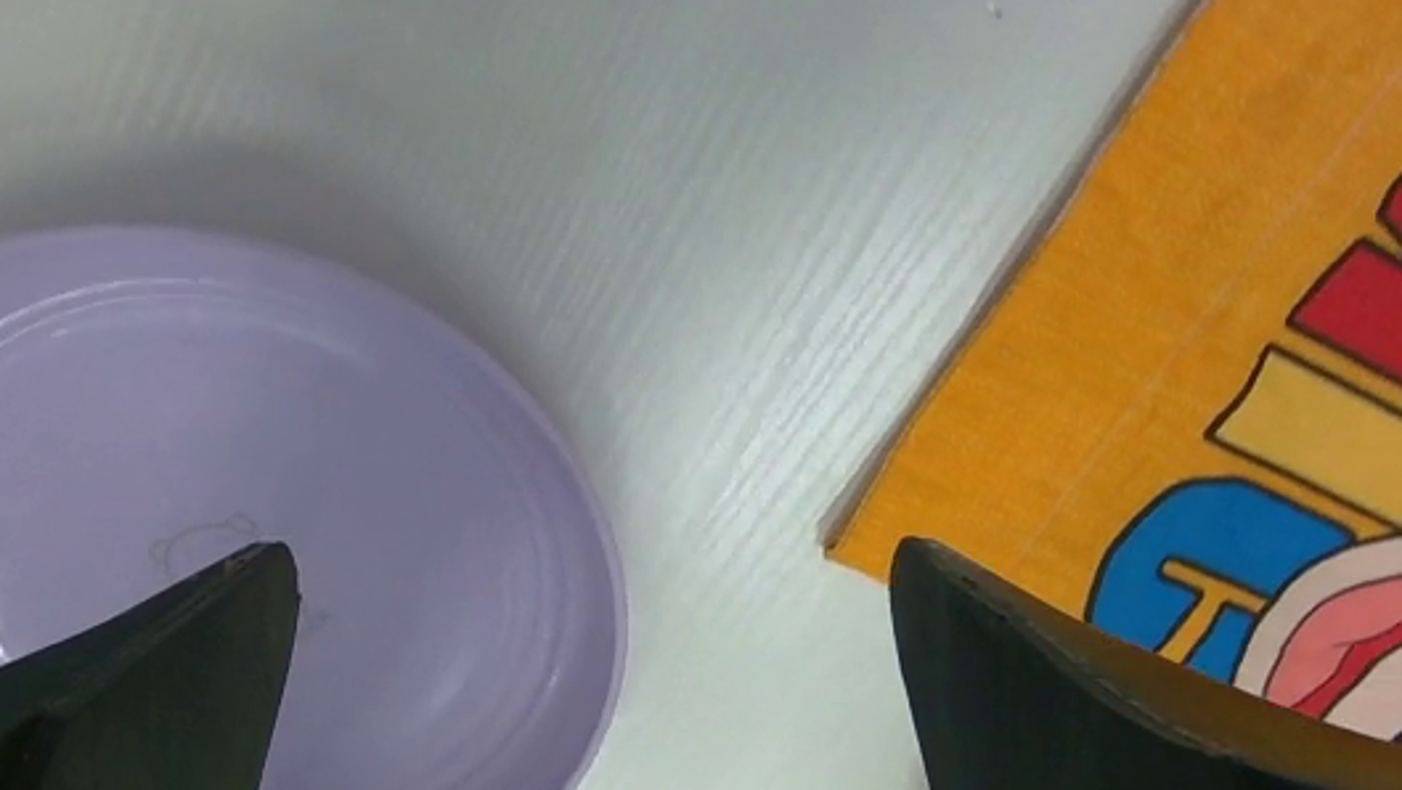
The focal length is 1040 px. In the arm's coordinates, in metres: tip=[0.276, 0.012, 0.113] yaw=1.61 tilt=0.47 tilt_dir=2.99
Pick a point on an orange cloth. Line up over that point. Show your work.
Orange cloth: pixel (1167, 438)
Where the gripper would land: (551, 348)
Gap right in the picture ≈ 0.152 m
Gap up in the picture ≈ -0.027 m
Picture right, in the arm's axes = (cos(yaw), sin(yaw)) = (cos(1.61), sin(1.61)) = (-0.039, 0.999)
Picture up, in the arm's axes = (-sin(yaw), cos(yaw)) = (-0.999, -0.039)
Move = gap right × picture right + gap up × picture up = 0.152 × (-0.039, 0.999) + (-0.027) × (-0.999, -0.039) = (0.021, 0.153) m
Target = tip + move = (0.276, 0.012) + (0.021, 0.153) = (0.297, 0.165) m
Length of the move = √(0.021² + 0.153²) = 0.154 m
Lined up to begin with (within 0.02 m)? 0.154 ≥ 0.02, so no
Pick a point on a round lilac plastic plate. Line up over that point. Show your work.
Round lilac plastic plate: pixel (67, 417)
Where the gripper would land: (551, 348)
Gap right in the picture ≈ -0.114 m
Gap up in the picture ≈ -0.015 m
Picture right, in the arm's axes = (cos(yaw), sin(yaw)) = (cos(1.61), sin(1.61)) = (-0.039, 0.999)
Picture up, in the arm's axes = (-sin(yaw), cos(yaw)) = (-0.999, -0.039)
Move = gap right × picture right + gap up × picture up = -0.114 × (-0.039, 0.999) + (-0.015) × (-0.999, -0.039) = (0.019, -0.113) m
Target = tip + move = (0.276, 0.012) + (0.019, -0.113) = (0.295, -0.101) m
Length of the move = √(0.019² + (-0.113)²) = 0.115 m
Lined up to begin with (within 0.02 m)? 0.115 ≥ 0.02, so no
